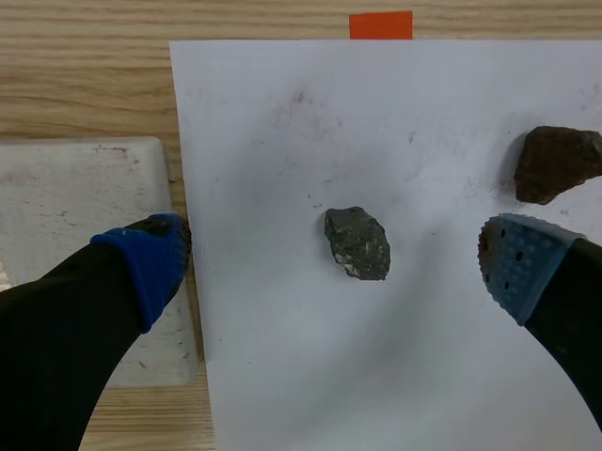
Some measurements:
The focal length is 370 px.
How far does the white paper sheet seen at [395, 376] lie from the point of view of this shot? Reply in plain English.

17.0 cm or so.

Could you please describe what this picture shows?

A gripper with blue-tipped fingers is over a wood-grain surface, where dark, rough stones rest on white paper beside a pale slab, with a bit of orange-red at the paper's top edge.

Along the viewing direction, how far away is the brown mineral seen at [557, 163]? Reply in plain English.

Maybe 11.9 cm.

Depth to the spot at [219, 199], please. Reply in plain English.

The spot at [219, 199] sits about 13.7 cm away.

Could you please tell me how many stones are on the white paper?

There are two stones on the white paper.

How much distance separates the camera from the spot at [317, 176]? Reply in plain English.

Somewhere near 13.4 cm.

